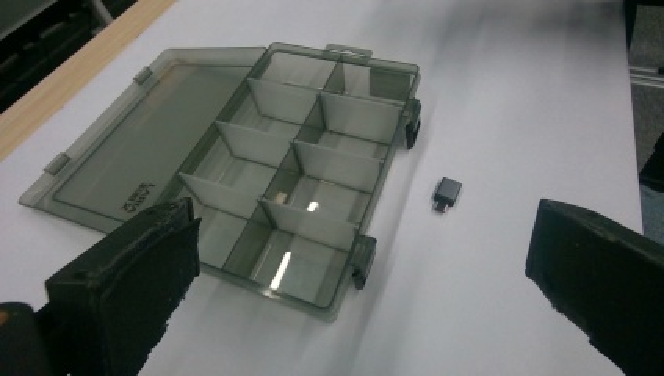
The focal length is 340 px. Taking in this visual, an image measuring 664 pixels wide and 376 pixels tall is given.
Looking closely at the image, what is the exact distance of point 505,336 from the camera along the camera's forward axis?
197mm

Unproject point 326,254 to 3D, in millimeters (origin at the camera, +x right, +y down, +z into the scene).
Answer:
(-4, 45, 230)

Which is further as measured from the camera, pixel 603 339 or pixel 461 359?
pixel 461 359

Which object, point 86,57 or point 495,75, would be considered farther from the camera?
point 86,57

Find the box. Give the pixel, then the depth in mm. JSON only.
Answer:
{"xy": [298, 195], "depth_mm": 257}

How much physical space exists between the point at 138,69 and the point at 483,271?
38.2 centimetres

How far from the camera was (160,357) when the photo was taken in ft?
0.675

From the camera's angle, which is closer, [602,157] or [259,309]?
[259,309]

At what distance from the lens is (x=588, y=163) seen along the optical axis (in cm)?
25.2

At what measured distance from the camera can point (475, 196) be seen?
9.68 inches

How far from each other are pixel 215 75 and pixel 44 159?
17.0 cm

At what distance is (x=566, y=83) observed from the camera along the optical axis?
29.7 cm

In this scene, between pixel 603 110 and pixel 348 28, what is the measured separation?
0.820 feet

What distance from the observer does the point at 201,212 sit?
255 millimetres

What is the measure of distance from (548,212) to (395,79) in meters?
0.218

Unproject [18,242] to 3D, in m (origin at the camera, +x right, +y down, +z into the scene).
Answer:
(-0.241, 0.041, 0.259)

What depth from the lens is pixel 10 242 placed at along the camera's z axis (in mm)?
259

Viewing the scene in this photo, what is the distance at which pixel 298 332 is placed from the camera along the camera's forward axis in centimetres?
20.7
